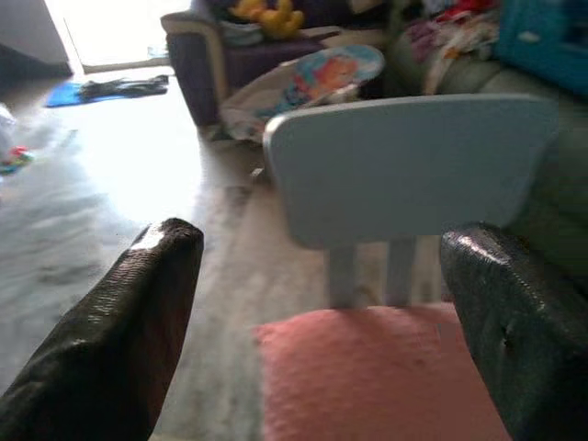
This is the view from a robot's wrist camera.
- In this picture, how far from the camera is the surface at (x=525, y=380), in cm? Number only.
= 6.5
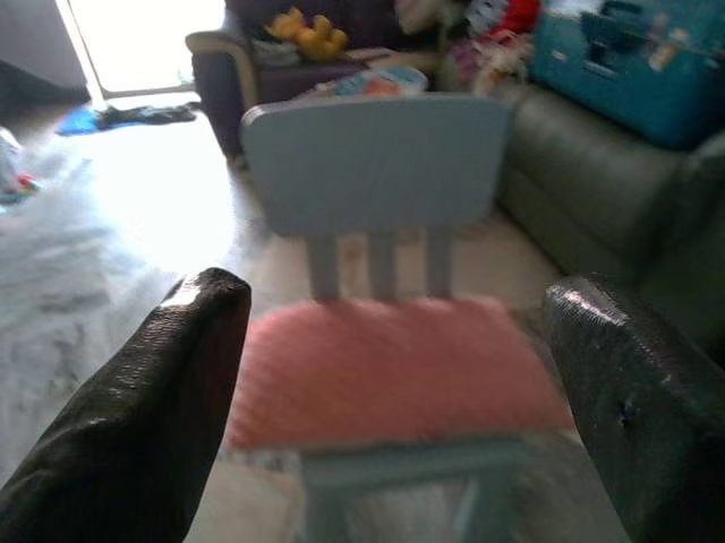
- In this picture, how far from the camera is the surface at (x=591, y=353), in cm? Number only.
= 8.1
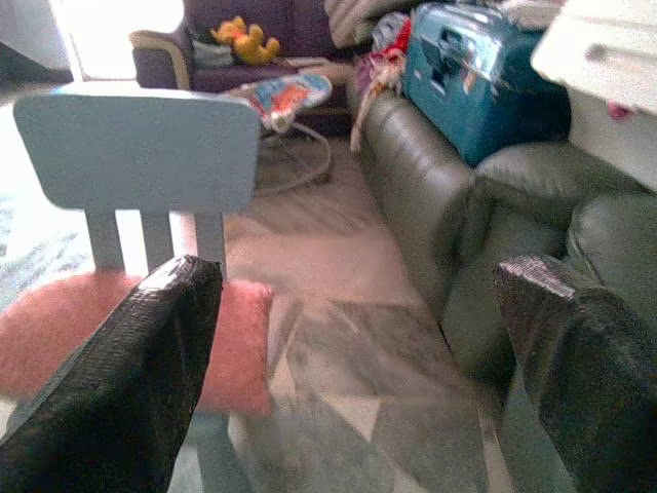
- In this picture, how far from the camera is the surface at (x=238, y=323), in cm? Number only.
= 60.0
